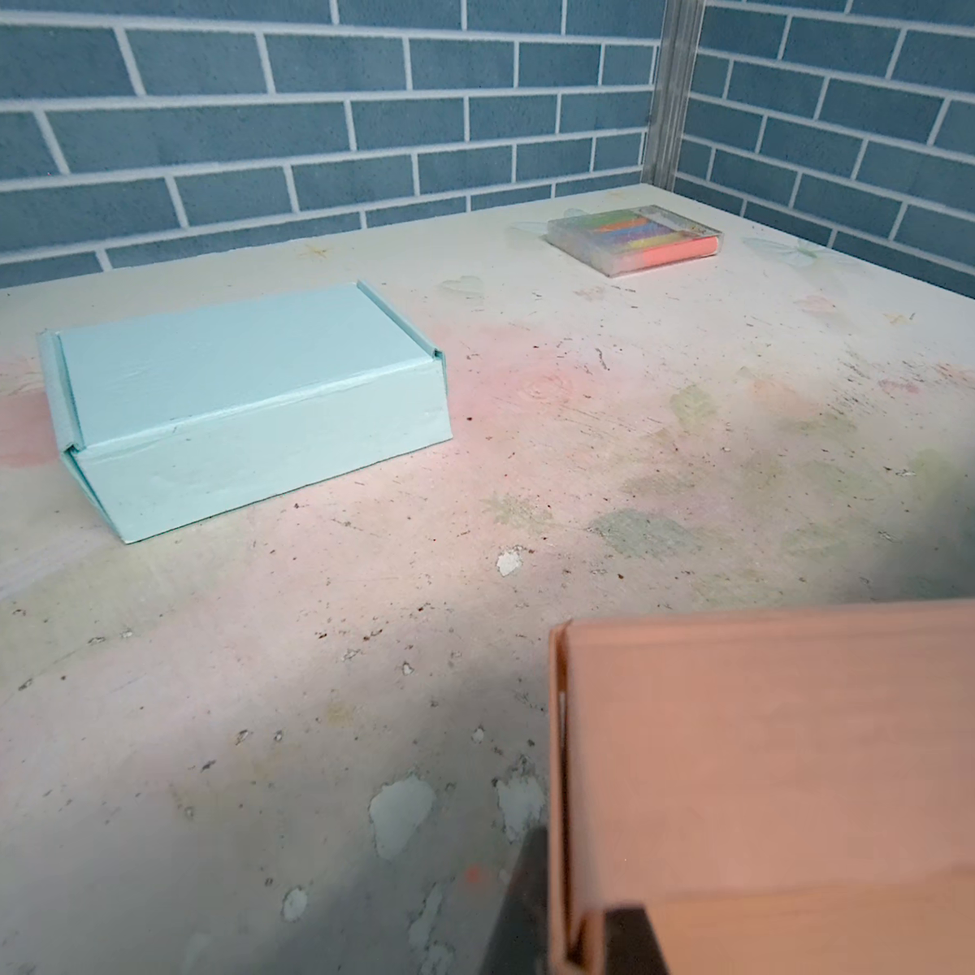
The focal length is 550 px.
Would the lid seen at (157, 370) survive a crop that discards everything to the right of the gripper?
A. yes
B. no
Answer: A. yes
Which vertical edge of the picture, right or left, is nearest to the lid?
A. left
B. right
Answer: A. left
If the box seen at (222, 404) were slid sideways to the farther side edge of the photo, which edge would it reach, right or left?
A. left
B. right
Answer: B. right
